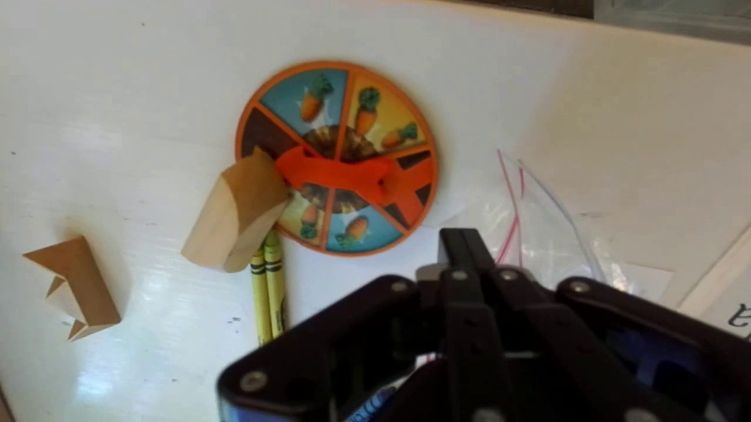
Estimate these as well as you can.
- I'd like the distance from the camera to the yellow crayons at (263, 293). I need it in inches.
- 9.3 in
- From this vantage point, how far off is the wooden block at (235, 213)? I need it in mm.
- 189 mm
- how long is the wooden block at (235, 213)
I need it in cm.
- 6.2 cm
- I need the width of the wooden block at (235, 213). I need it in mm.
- 34 mm
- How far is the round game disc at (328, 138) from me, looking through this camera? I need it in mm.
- 194 mm
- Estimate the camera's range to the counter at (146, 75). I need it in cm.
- 19.5 cm
